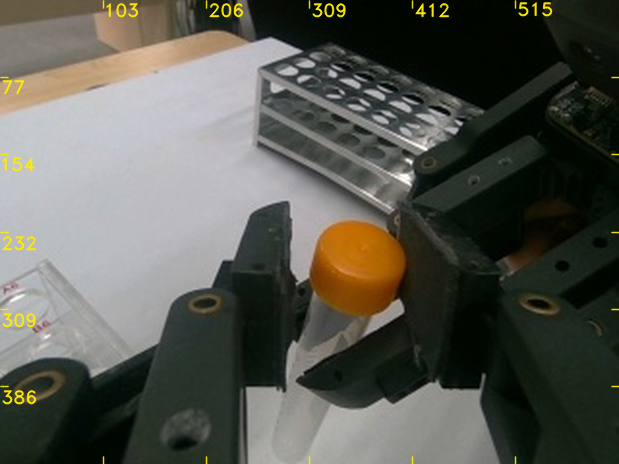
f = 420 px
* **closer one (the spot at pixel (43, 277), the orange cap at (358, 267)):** orange cap at (358, 267)
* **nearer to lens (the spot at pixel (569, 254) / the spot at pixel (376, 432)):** spot at pixel (569, 254)
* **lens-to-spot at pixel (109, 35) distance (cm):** 196
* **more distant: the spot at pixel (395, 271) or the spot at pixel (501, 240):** spot at pixel (501, 240)
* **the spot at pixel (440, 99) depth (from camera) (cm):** 34
